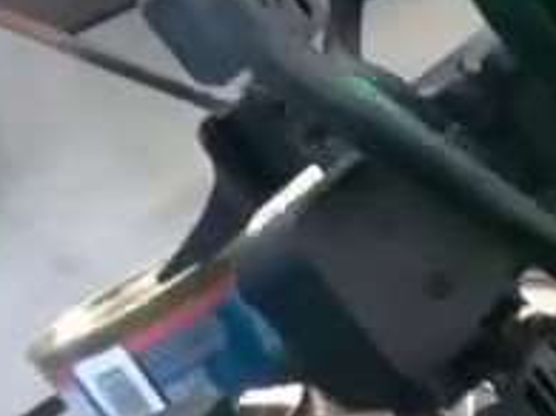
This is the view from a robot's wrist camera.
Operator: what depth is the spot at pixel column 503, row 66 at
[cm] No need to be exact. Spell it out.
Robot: Twenty-two centimetres.
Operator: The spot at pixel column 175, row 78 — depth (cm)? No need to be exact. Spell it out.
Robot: Three hundred twenty-eight centimetres.
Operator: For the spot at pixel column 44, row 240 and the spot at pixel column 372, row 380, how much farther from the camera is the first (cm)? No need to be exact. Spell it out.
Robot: Two hundred thirty-six centimetres.
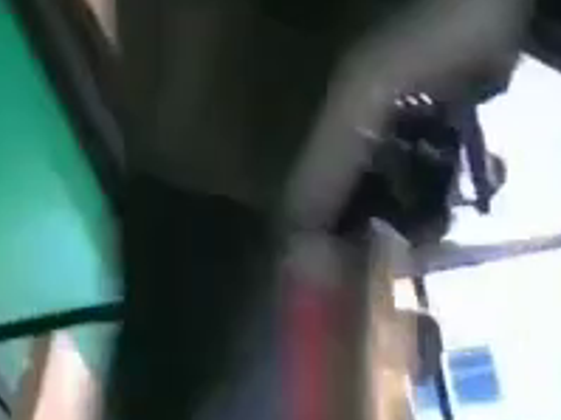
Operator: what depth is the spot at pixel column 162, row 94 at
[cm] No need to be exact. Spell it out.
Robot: Thirteen centimetres.
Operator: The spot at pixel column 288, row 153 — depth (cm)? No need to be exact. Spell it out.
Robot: Thirteen centimetres.
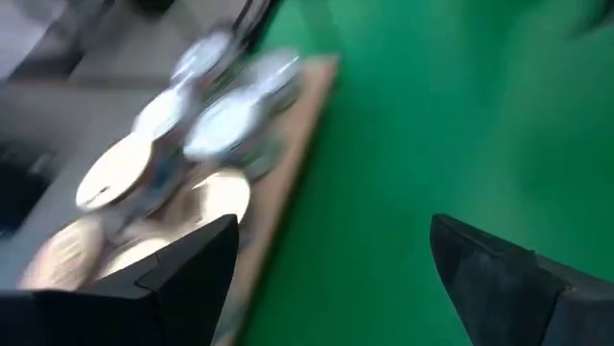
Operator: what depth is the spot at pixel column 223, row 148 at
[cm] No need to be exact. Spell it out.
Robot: Thirty centimetres.
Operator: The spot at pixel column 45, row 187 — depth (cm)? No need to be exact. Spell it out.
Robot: Two hundred twenty-seven centimetres.
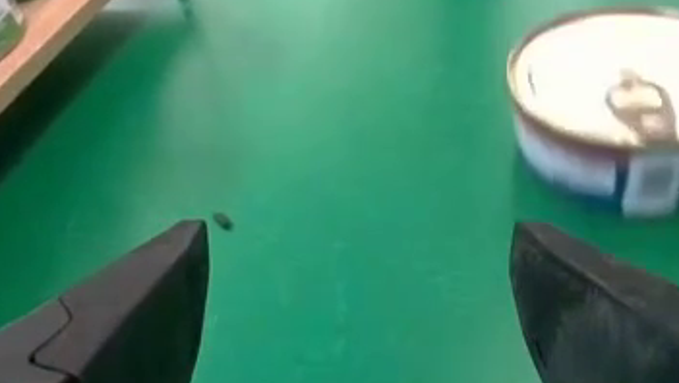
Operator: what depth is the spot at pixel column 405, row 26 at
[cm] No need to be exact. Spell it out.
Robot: Thirty-six centimetres.
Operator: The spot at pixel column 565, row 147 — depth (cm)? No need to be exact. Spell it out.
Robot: Twenty-four centimetres.
